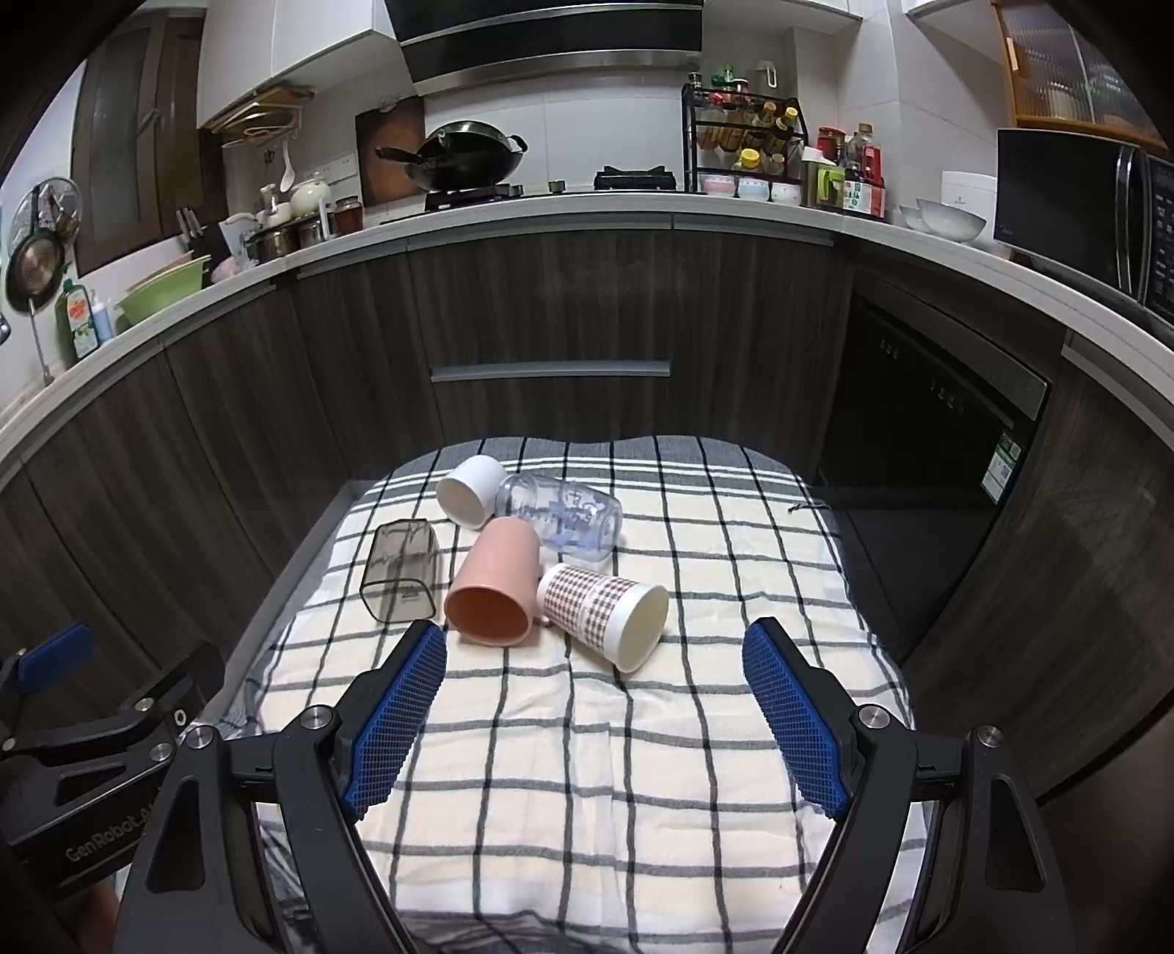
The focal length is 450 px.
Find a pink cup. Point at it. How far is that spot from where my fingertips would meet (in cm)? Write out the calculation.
Where the fingertips would meet: pixel (597, 629), depth ~ 12.9 cm
Pink cup: pixel (491, 583), depth ~ 34.4 cm
Forward = object depth - fingertip depth = 34.4 - 12.9 = 21.5 cm
Right of the fingertips ~ -8.1 cm
Down from the fingertips ~ 2.4 cm
Total distance = sqrt(forward**2 + right**2 + down**2) = sqrt(21.5**2 + (-8.1)**2 + 2.4**2) = 23.1 cm
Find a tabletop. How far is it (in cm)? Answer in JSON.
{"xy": [587, 807], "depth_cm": 26.2}
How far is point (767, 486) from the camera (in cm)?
54.1
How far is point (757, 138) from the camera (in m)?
0.918
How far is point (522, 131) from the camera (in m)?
1.084
